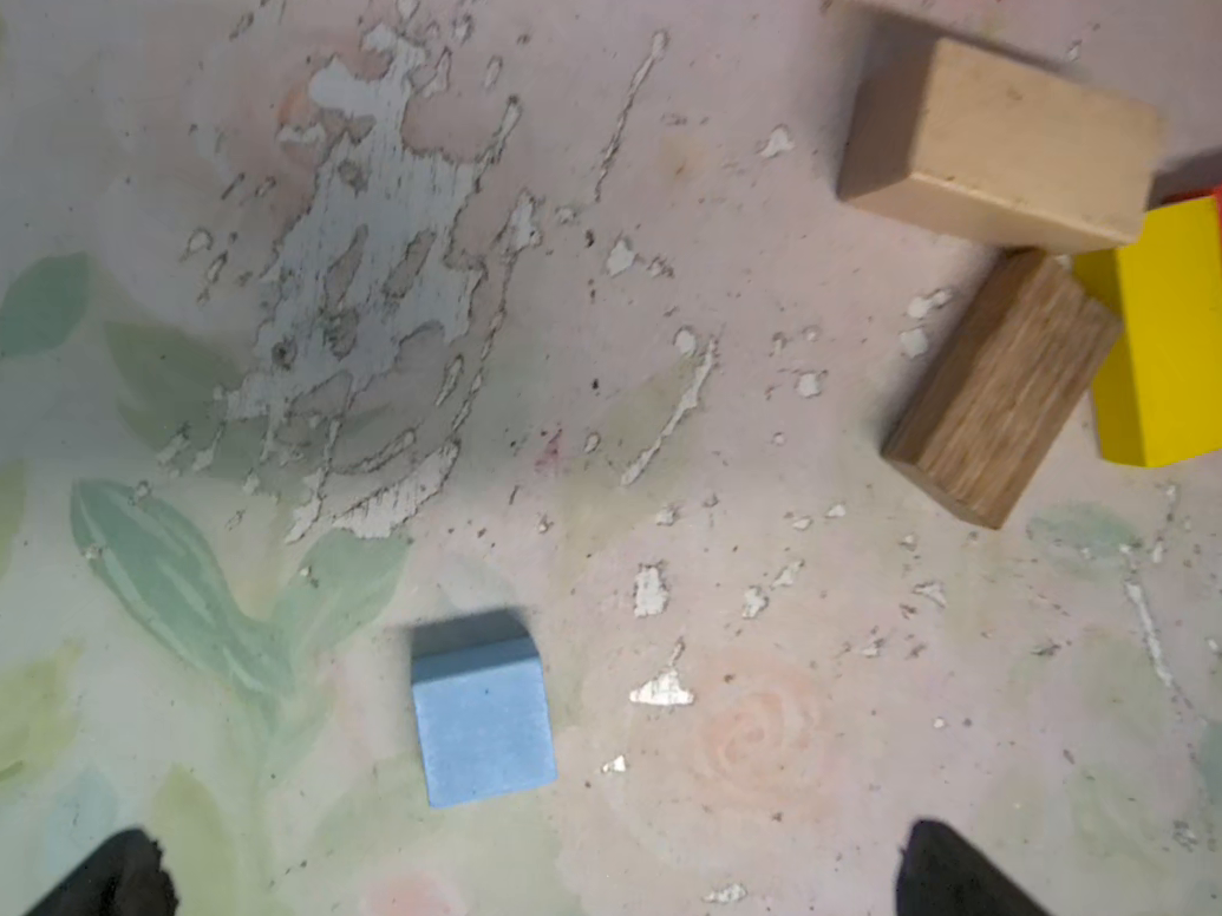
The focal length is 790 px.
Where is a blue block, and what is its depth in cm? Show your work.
Location: (477, 692)
Opposite edges: (419, 733), (548, 711)
Size in the image = √((548 − 419)² + (733 − 711)²) = 131 px
Actual size ≈ 2.9 cm
Depth = focal length × actual size ÷ size in the image = 790 × 2.9 ÷ 131 = 17.5 cm
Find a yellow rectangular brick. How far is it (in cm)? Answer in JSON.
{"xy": [1170, 406], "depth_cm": 19.9}
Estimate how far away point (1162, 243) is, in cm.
19.5
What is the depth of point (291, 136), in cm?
17.7
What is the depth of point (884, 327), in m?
0.20
